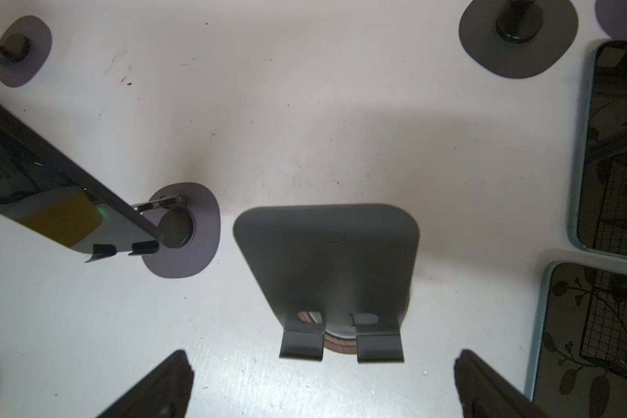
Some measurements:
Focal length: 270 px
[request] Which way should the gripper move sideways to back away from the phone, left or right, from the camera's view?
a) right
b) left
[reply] a
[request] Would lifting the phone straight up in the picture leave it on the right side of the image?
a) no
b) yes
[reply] a
